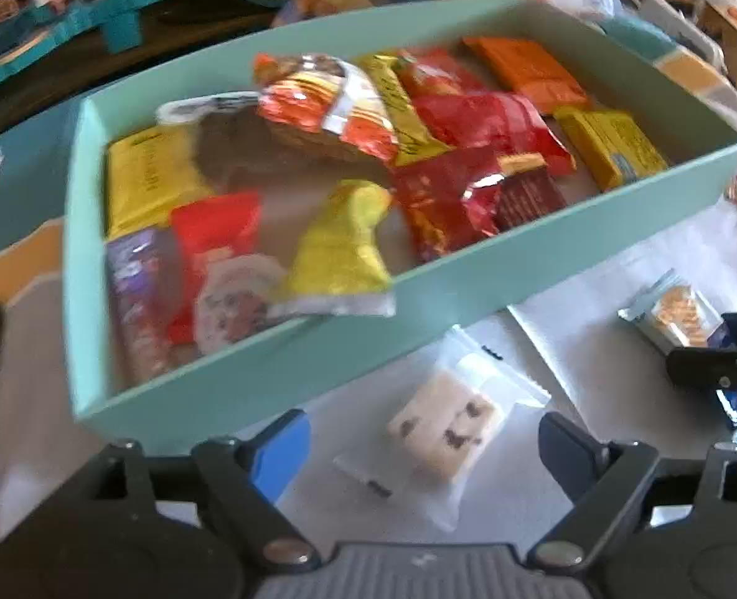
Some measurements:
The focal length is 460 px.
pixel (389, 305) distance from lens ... 14.9 cm
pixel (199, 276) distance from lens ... 20.4 cm
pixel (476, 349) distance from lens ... 20.1 cm
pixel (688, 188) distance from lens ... 21.3 cm
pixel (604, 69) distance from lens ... 30.9 cm
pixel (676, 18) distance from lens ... 43.5 cm
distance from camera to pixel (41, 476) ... 17.1 cm
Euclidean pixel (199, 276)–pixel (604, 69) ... 33.7 cm
